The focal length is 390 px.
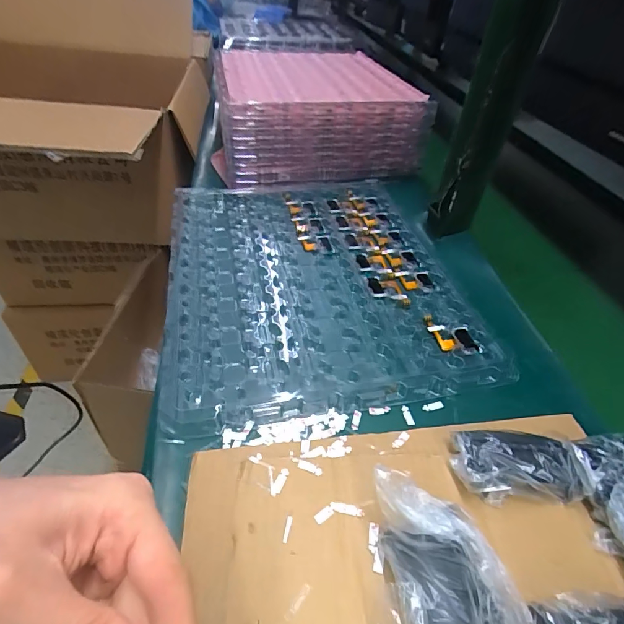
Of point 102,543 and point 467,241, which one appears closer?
point 102,543

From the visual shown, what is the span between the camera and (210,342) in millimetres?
361

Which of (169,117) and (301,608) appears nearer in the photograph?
(301,608)

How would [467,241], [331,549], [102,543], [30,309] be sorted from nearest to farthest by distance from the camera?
[102,543] → [331,549] → [467,241] → [30,309]

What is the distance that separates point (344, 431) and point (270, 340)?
111 mm

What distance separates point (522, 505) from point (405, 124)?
0.52m

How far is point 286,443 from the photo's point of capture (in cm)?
29.4

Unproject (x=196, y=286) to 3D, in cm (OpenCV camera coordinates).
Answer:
(-12.1, -2.7, 41.4)

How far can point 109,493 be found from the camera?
0.548 feet

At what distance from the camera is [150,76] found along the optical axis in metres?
0.88

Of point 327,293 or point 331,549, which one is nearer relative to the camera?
point 331,549

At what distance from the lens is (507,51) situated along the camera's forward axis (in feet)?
1.21

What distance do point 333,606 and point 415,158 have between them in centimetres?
58.9

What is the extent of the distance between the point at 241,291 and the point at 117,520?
0.28 m

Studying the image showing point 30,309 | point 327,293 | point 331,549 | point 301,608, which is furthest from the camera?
point 30,309

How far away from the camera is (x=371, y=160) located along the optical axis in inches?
23.93

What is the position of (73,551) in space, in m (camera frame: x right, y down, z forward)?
(-0.094, 0.094, 0.155)

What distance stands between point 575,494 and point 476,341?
15.0cm

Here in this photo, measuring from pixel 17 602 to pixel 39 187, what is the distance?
739 mm

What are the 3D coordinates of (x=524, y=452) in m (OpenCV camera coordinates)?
(0.143, 0.095, 0.267)

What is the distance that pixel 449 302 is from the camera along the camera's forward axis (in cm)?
41.7

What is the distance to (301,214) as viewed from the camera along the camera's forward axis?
53.4 cm

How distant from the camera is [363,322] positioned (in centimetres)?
39.2
